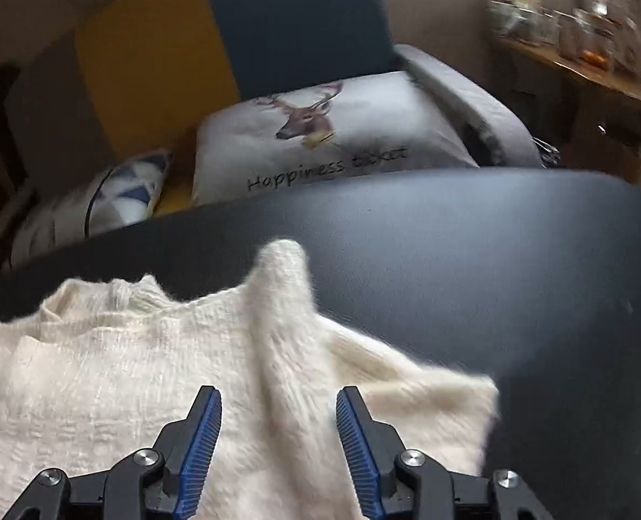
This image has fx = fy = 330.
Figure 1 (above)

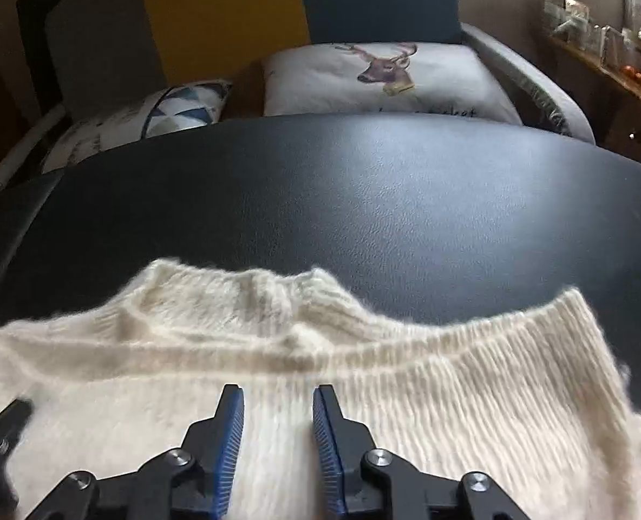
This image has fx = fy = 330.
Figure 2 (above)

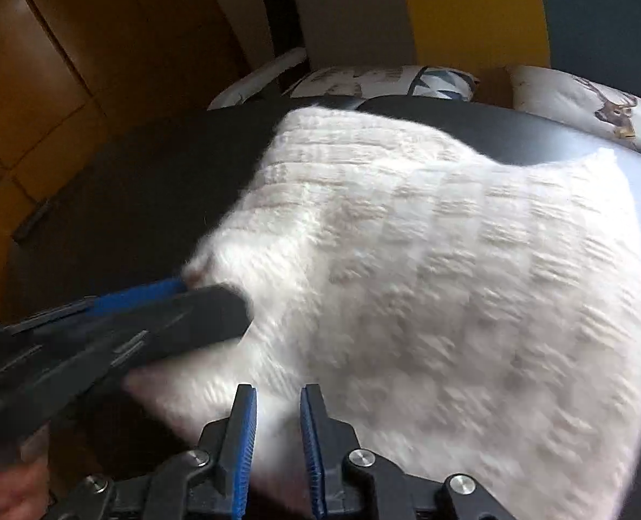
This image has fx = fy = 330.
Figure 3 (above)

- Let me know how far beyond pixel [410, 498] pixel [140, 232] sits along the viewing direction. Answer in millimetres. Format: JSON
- {"value_mm": 329}
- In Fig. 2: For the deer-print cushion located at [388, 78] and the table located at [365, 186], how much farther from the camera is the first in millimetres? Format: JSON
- {"value_mm": 312}
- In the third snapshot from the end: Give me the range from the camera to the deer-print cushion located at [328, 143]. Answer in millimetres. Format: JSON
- {"value_mm": 533}
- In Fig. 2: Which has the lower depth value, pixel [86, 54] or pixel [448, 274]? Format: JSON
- {"value": "pixel [448, 274]"}
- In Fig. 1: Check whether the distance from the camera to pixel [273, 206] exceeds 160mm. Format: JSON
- {"value": true}
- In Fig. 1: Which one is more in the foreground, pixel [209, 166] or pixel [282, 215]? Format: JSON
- {"value": "pixel [282, 215]"}
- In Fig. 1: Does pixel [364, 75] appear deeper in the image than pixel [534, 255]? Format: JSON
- {"value": true}
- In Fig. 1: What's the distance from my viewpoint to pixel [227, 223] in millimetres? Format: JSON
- {"value_mm": 280}
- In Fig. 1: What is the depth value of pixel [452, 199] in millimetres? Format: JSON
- {"value_mm": 256}
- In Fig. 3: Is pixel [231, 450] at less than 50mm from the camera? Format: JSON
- {"value": false}
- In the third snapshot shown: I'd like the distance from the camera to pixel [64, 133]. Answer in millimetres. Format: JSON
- {"value_mm": 857}
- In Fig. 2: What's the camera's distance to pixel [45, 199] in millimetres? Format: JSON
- {"value_mm": 335}
